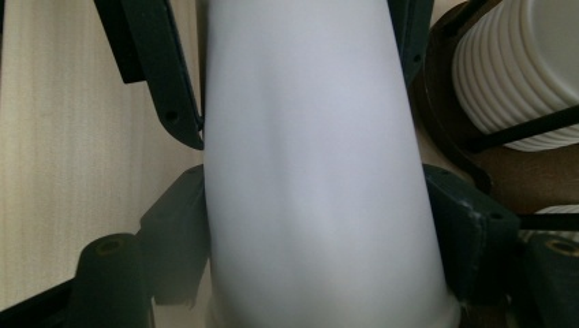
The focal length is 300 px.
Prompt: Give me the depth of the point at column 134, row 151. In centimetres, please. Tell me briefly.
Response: I'd estimate 14.0 cm.

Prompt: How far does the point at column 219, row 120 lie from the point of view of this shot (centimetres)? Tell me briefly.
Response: 6.2 cm, roughly.

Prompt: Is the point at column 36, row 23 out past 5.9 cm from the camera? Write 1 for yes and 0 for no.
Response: 1

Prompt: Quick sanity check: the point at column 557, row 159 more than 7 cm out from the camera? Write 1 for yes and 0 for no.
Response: 1

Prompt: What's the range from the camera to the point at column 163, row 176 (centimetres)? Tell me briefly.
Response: 13.9 cm.

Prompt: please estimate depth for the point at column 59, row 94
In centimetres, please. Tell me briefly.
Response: The depth is 14.0 cm.

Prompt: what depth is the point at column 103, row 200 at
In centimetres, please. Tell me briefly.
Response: The point at column 103, row 200 sits about 13.4 cm away.

